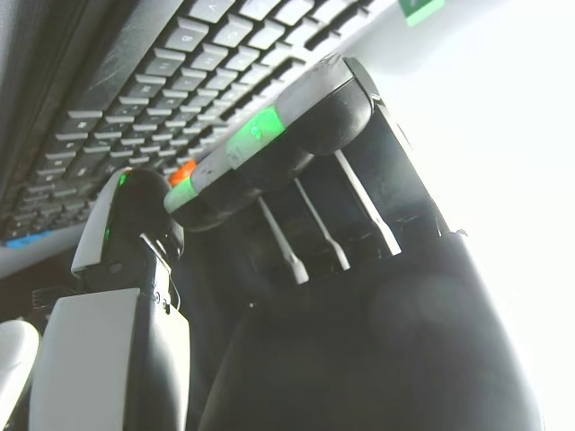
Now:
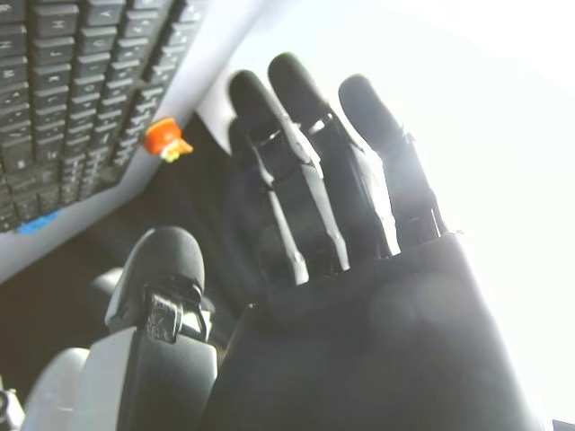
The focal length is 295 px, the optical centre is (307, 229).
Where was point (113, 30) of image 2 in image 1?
[204, 76]
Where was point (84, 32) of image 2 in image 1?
[183, 71]
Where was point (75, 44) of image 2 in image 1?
[170, 79]
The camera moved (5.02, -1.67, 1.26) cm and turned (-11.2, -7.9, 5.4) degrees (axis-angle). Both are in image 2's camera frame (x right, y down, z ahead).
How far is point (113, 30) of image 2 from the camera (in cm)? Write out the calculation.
Match in image 1: (204, 76)
Lens distortion: small
With the camera's turn undone = (204, 76) rotated by (11.2, 7.9, -5.4) degrees = (220, 13)
Disparity in x = 220 − 113 = 107 px
Pixels from centre = 220 − 307 = -87 px
Depth = (focal length × move right − pixels from centre × move ahead) / disparity = (295 × 5.02 − (-87) × 1.26) / 107 = (1480.9 − (-109.62)) / 107 = 1590.52 / 107 = 14.9 cm
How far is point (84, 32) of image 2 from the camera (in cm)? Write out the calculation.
Match in image 1: (183, 71)
Lens distortion: small
With the camera's turn undone = (183, 71) rotated by (11.2, 7.9, -5.4) degrees = (198, 11)
Disparity in x = 198 − 84 = 114 px
Pixels from centre = 198 − 307 = -109 px
Depth = (focal length × move right − pixels from centre × move ahead) / disparity = (295 × 5.02 − (-109) × 1.26) / 114 = (1480.9 − (-137.34)) / 114 = 1618.24 / 114 = 14.2 cm
